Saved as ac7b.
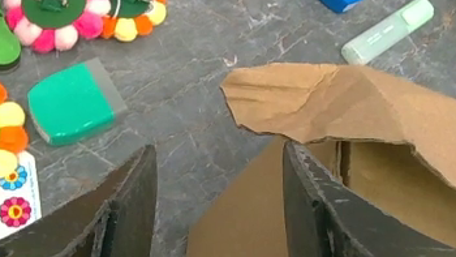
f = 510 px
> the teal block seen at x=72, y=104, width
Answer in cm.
roughly 5.2 centimeters
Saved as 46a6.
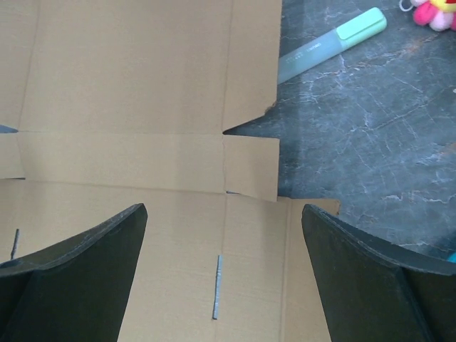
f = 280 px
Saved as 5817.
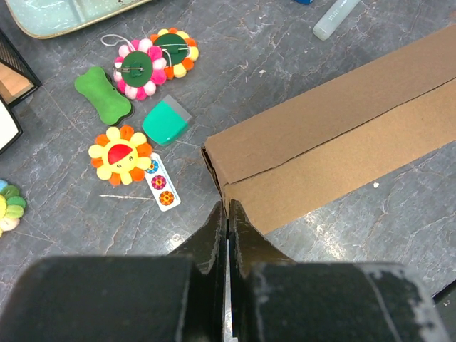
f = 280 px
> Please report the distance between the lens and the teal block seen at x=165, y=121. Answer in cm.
roughly 32.7 centimeters
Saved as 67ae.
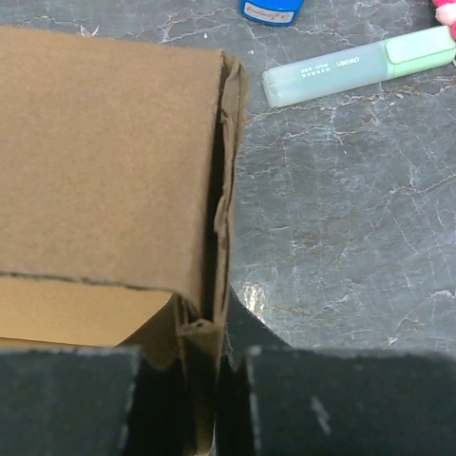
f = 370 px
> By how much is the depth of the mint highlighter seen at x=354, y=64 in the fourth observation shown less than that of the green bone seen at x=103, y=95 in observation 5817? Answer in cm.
11.2 centimeters
